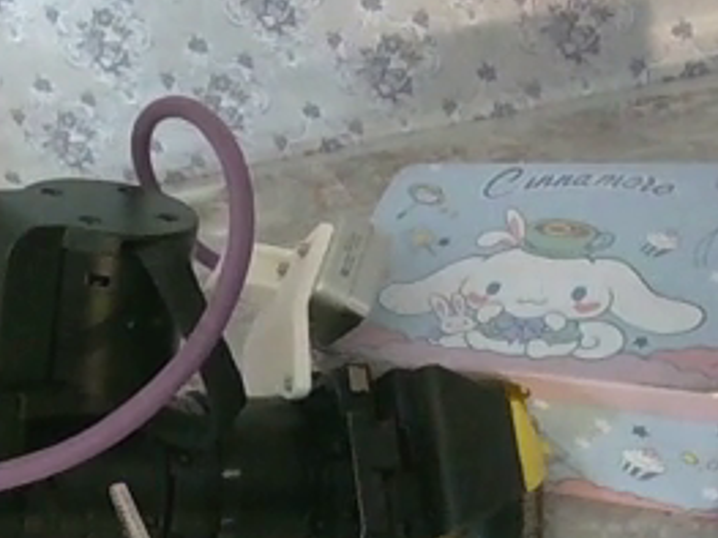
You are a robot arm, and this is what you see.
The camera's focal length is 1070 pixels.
measured depth of the tin near column 591, row 304 ... 424mm.
larger camera distance the spot at column 506, row 402 or the spot at column 511, row 61 ... The spot at column 511, row 61.
closer to viewer the spot at column 440, row 413 vs the spot at column 378, row 99 ... The spot at column 440, row 413.
range to the spot at column 607, row 195 ... 469mm.
the spot at column 378, row 99 → the spot at column 375, row 189 length ... 82mm.
the spot at column 375, row 189 distance from viewpoint ... 657mm.
viewer distance to the spot at column 91, row 249 ... 295mm.
